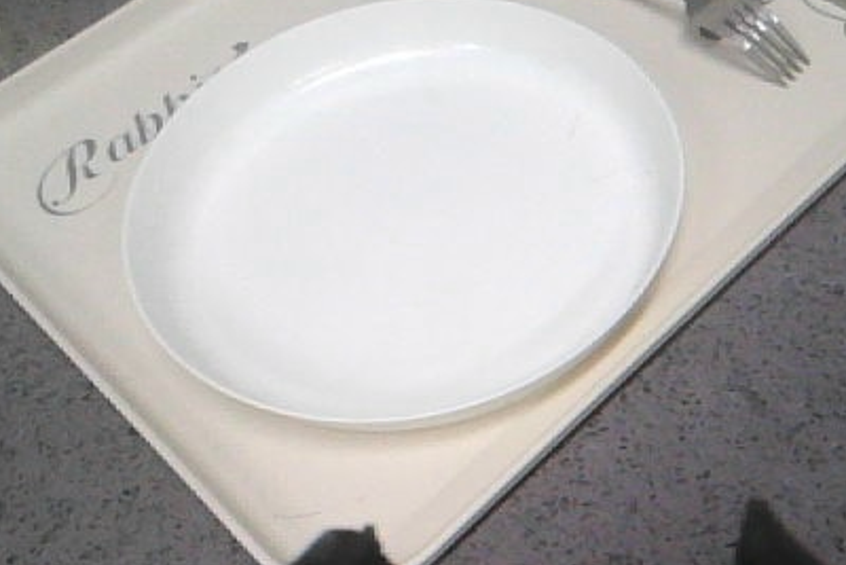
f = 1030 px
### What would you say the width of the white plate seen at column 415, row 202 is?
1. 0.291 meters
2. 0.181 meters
2. 0.181 meters

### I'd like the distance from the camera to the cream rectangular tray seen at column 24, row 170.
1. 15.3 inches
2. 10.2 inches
1. 15.3 inches

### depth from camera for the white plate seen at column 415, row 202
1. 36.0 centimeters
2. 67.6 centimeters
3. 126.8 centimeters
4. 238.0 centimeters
1. 36.0 centimeters

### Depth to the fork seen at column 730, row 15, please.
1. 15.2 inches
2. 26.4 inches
1. 15.2 inches

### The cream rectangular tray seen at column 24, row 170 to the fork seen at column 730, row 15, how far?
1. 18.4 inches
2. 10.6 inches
2. 10.6 inches

